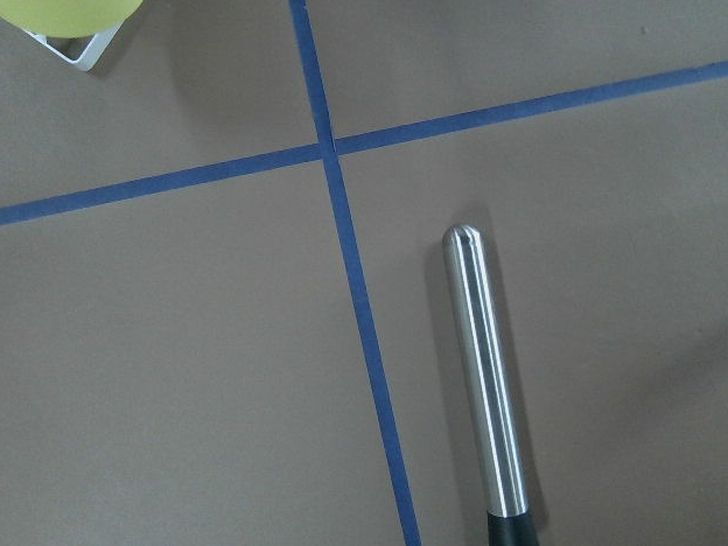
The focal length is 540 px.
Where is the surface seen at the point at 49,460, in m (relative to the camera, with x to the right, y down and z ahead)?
(-0.190, 0.113, 0.327)

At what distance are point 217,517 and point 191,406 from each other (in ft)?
0.23

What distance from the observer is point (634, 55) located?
0.33 metres

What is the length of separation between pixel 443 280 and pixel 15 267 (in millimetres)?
255

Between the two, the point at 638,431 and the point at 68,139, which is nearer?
the point at 68,139

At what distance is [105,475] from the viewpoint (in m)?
0.33

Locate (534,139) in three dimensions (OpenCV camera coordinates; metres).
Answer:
(0.105, -0.082, 0.333)

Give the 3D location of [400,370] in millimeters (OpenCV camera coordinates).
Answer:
(23, 60, 335)

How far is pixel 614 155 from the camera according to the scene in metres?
0.34

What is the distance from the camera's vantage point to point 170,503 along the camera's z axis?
33.1 cm

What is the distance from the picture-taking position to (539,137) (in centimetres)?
33.3

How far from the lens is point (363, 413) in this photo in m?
0.34

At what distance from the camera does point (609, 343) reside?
13.40 inches

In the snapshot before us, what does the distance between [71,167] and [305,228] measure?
14.1 cm

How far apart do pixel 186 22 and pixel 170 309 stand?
0.556 feet

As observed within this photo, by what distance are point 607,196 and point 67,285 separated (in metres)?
0.33

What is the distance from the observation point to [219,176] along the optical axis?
325 millimetres

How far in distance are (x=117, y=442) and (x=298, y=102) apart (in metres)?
0.23

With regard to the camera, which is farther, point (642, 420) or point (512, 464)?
point (642, 420)

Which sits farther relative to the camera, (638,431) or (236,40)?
(638,431)

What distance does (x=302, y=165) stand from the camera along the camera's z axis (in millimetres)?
327
